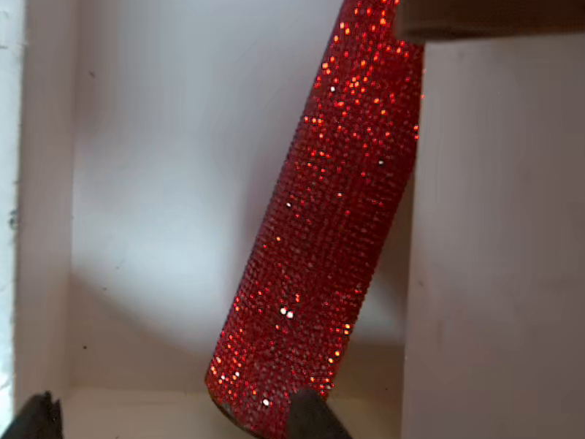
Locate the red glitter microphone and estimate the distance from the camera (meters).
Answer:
(334, 166), 0.162 meters

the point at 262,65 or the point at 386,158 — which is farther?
the point at 262,65

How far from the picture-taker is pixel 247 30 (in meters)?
0.194

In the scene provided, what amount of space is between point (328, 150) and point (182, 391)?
0.112 m

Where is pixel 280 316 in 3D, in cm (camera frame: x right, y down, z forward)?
(-0.6, 2.8, 16.7)

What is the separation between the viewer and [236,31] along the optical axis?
7.61 inches

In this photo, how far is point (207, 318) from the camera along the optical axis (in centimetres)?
20.7

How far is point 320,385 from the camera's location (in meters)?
0.174

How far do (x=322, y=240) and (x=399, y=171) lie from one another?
0.031 metres

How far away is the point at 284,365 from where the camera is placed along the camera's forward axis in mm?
168

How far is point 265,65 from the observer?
0.650 feet

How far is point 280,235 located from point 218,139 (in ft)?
0.175

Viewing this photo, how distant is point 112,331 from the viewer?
0.198 metres

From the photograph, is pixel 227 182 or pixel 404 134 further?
pixel 227 182

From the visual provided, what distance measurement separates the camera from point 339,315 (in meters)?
0.170

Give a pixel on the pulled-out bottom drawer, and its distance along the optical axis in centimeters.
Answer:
[1, 90], 10.5 centimeters

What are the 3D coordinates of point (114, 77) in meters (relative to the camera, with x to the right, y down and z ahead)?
(-0.072, -0.054, 0.184)
